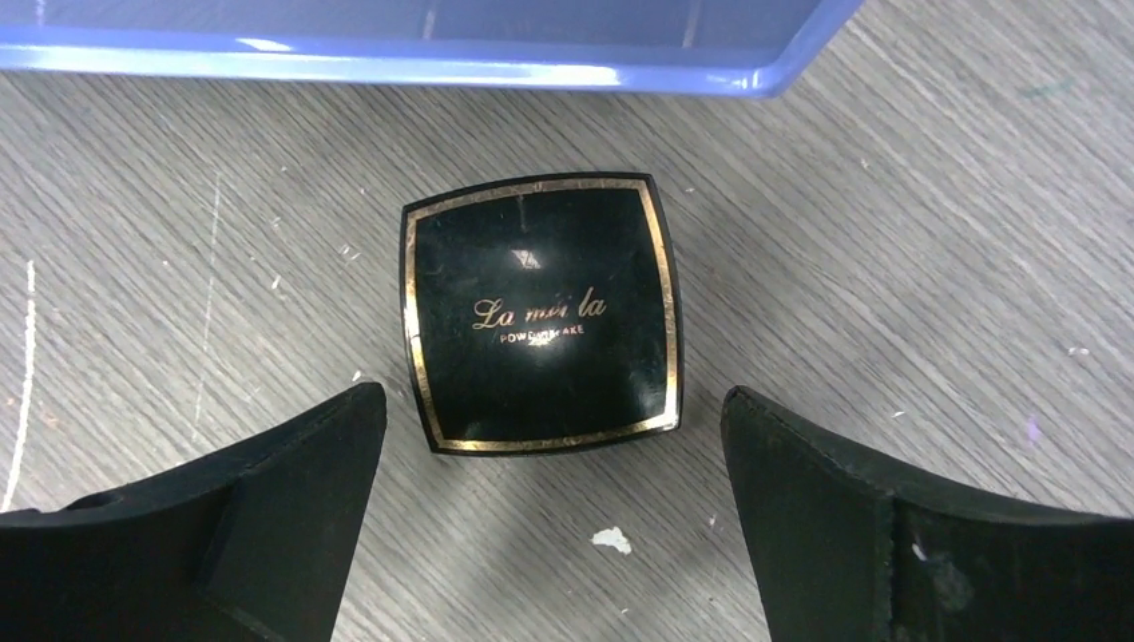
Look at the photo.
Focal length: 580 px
[request] For a two-finger grasp, how wide is the black compact near column 540, row 306?
[reply] Approx. 6.6 cm
[request] depth of the black compact near column 540, row 306
[reply] Approx. 13.7 cm
